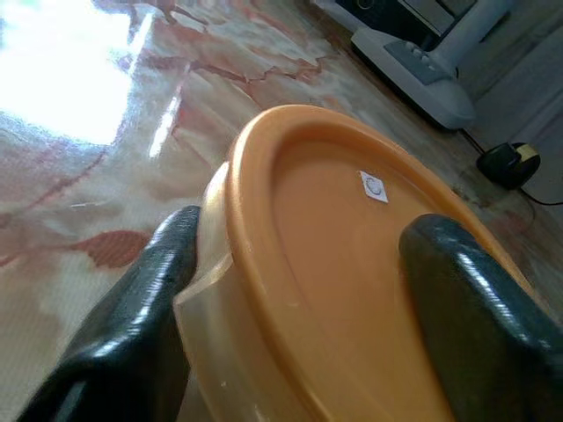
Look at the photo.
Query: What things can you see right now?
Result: A container with an orange lid, dark gripper fingers, a grey stand with buttons, a black and yellow object, a marble-patterned surface.
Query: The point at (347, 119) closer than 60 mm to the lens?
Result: Nope
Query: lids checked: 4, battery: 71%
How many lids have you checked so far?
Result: I have checked 4 lids so far.
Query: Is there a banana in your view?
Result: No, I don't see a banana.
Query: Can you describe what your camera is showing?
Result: Two dark, shiny gripper fingers are on either side of an orange lid on a translucent container, which rests on a glossy marble-patterned surface with some electronic items in the background.
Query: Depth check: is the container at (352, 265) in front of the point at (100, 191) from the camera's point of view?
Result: Yep
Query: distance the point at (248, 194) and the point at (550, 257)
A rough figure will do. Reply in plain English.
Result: Just about 475 mm.
